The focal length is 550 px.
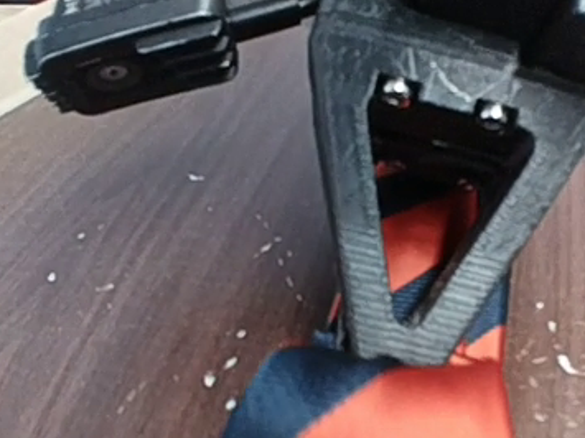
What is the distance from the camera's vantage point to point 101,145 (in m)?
0.25

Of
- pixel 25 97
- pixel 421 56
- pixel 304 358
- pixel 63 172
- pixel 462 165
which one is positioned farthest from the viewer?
pixel 25 97

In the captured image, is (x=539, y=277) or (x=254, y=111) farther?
(x=254, y=111)

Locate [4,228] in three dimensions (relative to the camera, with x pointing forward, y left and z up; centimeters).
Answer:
(21.0, 11.9, 0.0)

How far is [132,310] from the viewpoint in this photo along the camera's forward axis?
0.528 ft

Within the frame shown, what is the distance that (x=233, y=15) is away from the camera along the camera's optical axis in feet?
0.45

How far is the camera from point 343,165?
11.2 cm

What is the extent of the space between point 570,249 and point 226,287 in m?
0.11

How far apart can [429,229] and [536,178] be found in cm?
4.8

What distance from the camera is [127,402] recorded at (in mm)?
134

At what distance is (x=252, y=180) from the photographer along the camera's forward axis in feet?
0.68

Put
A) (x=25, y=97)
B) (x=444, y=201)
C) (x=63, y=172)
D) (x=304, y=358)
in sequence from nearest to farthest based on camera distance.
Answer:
(x=304, y=358) < (x=444, y=201) < (x=63, y=172) < (x=25, y=97)

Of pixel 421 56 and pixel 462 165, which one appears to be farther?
pixel 462 165

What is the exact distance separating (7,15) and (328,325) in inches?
13.74

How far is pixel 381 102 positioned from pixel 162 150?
14.4 centimetres

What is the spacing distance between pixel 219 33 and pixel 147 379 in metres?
0.09

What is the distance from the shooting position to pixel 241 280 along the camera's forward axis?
16.5 cm

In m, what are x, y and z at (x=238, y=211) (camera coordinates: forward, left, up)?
(0.193, 0.019, 0.003)

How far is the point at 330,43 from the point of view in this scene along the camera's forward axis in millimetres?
112

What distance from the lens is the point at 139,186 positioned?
0.710ft

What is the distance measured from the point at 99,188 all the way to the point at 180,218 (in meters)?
0.05

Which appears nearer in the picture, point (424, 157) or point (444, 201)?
point (424, 157)

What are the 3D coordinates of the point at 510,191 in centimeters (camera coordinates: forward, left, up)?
(10.9, -4.5, 0.6)
